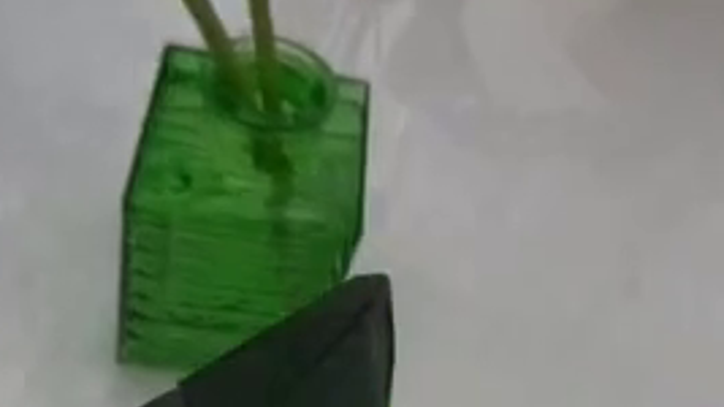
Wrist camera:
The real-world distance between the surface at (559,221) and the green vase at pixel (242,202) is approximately 15.1 centimeters.
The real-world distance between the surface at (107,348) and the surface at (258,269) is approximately 6.1 centimeters.
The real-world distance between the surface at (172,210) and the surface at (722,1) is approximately 34.6 centimeters.
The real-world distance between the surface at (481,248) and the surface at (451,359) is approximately 4.5 centimeters.
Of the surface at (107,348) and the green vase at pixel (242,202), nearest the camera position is the green vase at pixel (242,202).
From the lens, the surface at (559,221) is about 31.5 centimeters away.
